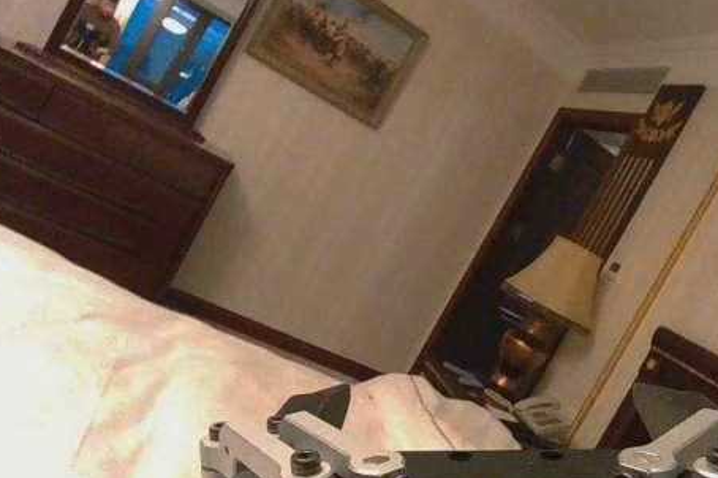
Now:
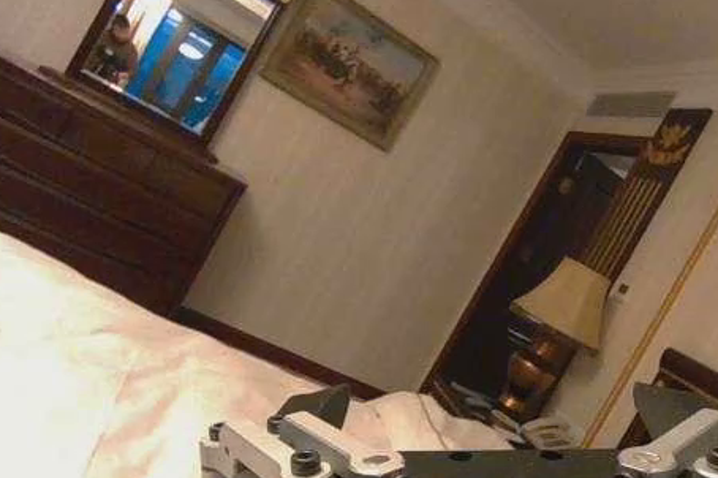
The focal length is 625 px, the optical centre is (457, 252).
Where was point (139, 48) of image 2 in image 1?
[121, 22]
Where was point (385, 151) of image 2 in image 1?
[374, 128]
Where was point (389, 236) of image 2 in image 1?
[380, 215]
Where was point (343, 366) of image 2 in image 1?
[334, 345]
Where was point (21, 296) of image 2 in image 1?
[3, 283]
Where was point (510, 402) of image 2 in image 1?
[502, 381]
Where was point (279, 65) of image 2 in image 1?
[265, 40]
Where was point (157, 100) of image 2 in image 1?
[140, 76]
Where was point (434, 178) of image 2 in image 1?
[424, 155]
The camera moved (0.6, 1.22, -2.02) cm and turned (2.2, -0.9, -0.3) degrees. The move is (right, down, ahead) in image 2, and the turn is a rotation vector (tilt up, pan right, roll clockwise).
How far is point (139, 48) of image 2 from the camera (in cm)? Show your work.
Match in image 1: (121, 22)
Lens distortion: small
Without the rotation = (121, 22) rotated by (-2.2, 0.9, 0.3) degrees = (139, 49)
Parallax in y = 49 - 48 = 1 px, too small to triangulate
Depth by eye: about 292.0 cm
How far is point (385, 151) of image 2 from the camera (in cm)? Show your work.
Match in image 1: (374, 128)
Lens distortion: small
Without the rotation = (374, 128) rotated by (-2.2, 0.9, 0.3) degrees = (385, 153)
Parallax in y = 153 - 151 = 2 px, too small to triangulate
Depth by eye: about 348.6 cm
